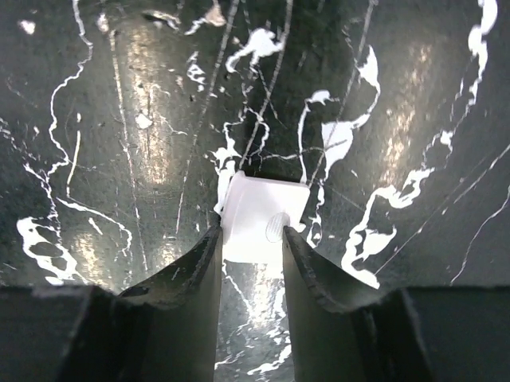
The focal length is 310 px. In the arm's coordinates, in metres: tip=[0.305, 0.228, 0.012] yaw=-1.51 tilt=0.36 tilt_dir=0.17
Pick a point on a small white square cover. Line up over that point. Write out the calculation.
Small white square cover: pixel (263, 215)
Where the gripper would land: (255, 228)
Error right in the image ≈ 0.004 m
Error up in the image ≈ 0.008 m
Image right, in the arm's axes = (cos(yaw), sin(yaw)) = (cos(-1.51), sin(-1.51)) = (0.061, -0.998)
Image up, in the arm's axes = (-sin(yaw), cos(yaw)) = (0.998, 0.061)
Move = error right × image right + error up × image up = 0.004 × (0.061, -0.998) + 0.008 × (0.998, 0.061) = (0.008, -0.004) m
Goal = tip + move = (0.305, 0.228) + (0.008, -0.004) = (0.313, 0.224) m
Length of the move = √(0.008² + (-0.004)²) = 0.009 m
Lined up before moving (within 0.02 m)? 0.009 < 0.02, so yes
